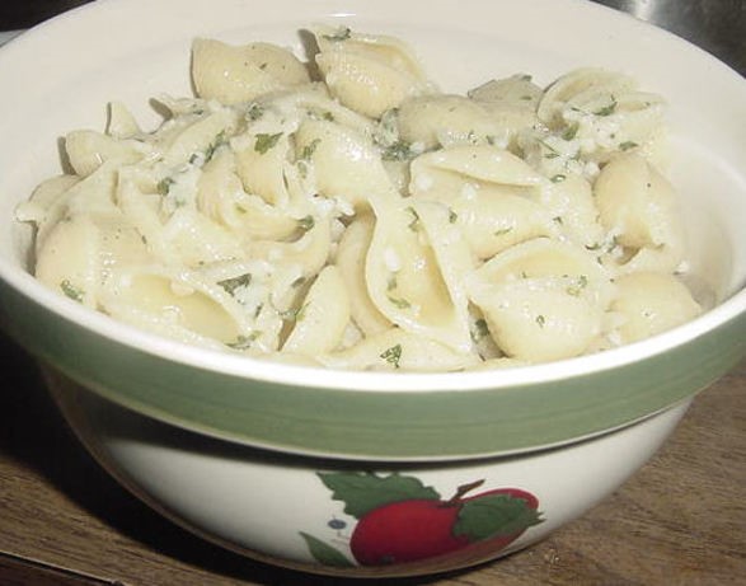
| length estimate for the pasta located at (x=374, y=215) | 160mm |
